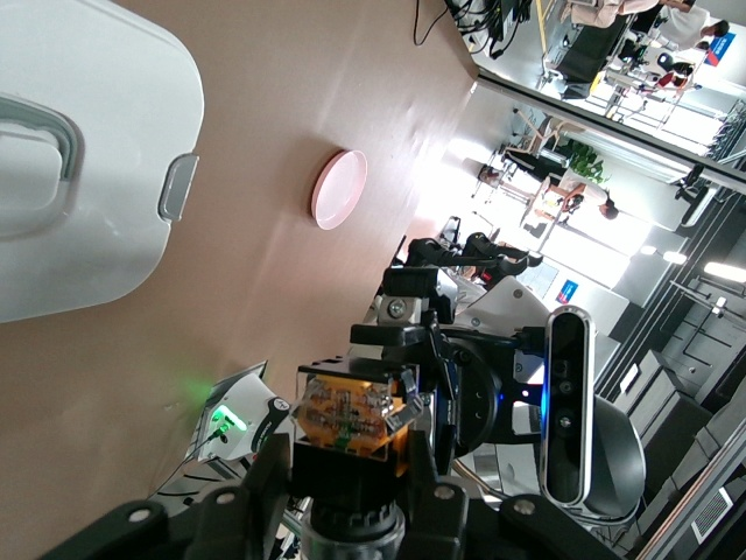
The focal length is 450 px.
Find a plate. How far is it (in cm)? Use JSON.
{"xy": [340, 183], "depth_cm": 98.9}
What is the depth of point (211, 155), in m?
0.639
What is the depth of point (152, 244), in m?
0.411
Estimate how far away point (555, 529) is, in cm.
9.9
